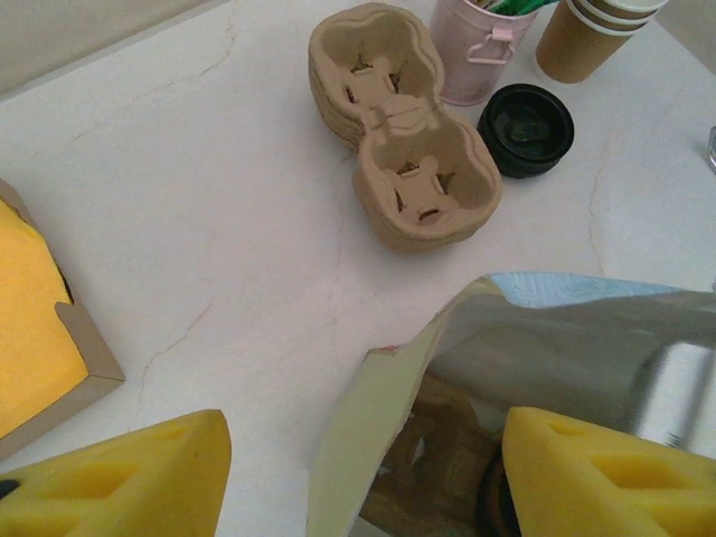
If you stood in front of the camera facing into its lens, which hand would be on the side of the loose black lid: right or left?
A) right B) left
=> B
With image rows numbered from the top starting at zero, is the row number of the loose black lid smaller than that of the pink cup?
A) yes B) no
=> B
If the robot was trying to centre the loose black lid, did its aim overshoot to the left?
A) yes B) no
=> A
